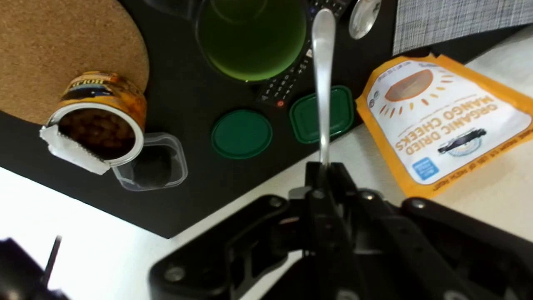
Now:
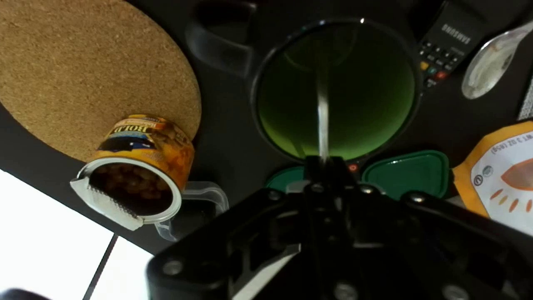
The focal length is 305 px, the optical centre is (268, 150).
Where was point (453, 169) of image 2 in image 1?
[355, 100]
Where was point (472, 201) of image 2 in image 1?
[369, 119]
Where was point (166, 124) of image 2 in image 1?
[119, 78]
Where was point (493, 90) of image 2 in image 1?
[371, 32]
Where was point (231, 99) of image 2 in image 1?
[174, 52]
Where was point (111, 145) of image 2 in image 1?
[74, 95]
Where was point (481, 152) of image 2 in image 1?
[371, 83]
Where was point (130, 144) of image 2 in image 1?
[92, 93]
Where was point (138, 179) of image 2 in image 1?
[99, 129]
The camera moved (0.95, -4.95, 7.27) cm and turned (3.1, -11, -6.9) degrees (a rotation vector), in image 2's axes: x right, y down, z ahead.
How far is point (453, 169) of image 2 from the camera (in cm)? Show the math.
Match in image 1: (355, 100)
Lens distortion: small
With the camera's turn undone = (355, 100) rotated by (-3.1, 11, 6.9) degrees = (427, 129)
Parallax in y = 129 - 169 = -40 px
Pixels from centre = 129 - 150 = -21 px
Depth = (focal length * move down - pixels from centre * move ahead) / parallax = (305 * (-4.95) - (-21) * 7.27) / (-40) = (-1509.75 - (-152.67)) / (-40) = -1357.08 / (-40) = 33.9 cm
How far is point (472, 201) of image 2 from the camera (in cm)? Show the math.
Match in image 1: (369, 119)
Lens distortion: small
With the camera's turn undone = (369, 119) rotated by (-3.1, 11, 6.9) degrees = (441, 151)
Parallax in y = 151 - 201 = -50 px
Pixels from centre = 151 - 150 = 1 px
Depth = (focal length * move down - pixels from centre * move ahead) / parallax = (305 * (-4.95) - 1 * 7.27) / (-50) = (-1509.75 - 7.27) / (-50) = -1517.02 / (-50) = 30.3 cm
